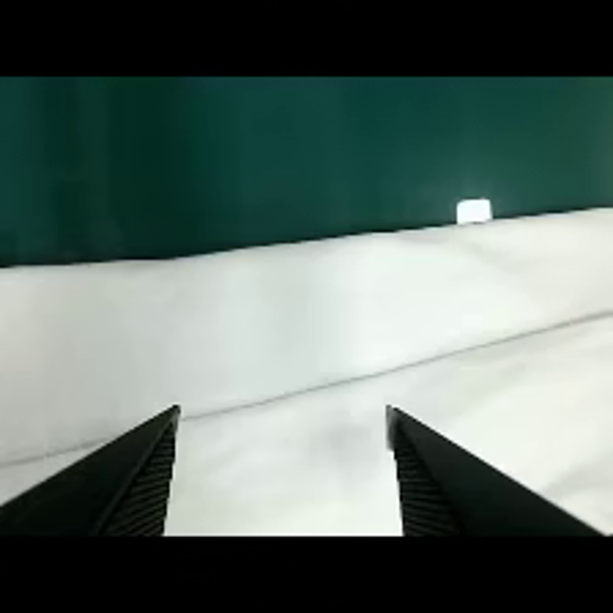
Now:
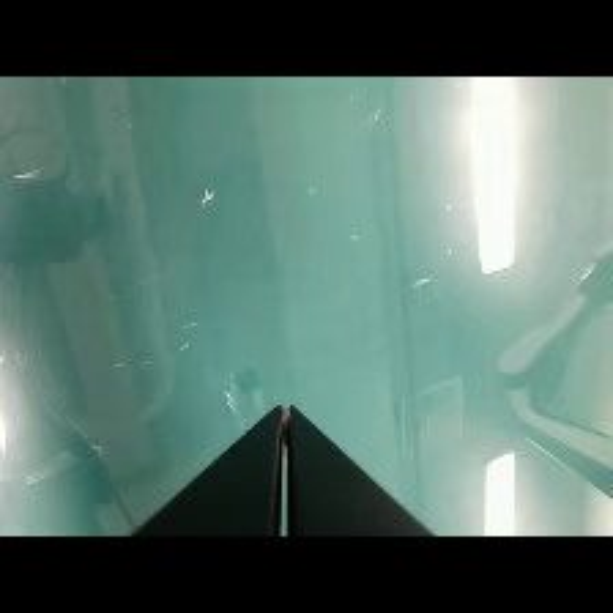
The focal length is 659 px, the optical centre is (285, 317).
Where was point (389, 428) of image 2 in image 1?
out of view
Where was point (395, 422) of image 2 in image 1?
out of view
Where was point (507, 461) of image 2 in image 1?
out of view
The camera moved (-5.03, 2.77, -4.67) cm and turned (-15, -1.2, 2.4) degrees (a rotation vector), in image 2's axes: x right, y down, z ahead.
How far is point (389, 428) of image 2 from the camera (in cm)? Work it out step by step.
Same point in image 1: out of view, so can't triangulate
Depth ≈ 39.4 cm
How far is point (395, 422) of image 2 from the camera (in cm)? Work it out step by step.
Same point in image 1: out of view, so can't triangulate
Depth ≈ 39.4 cm
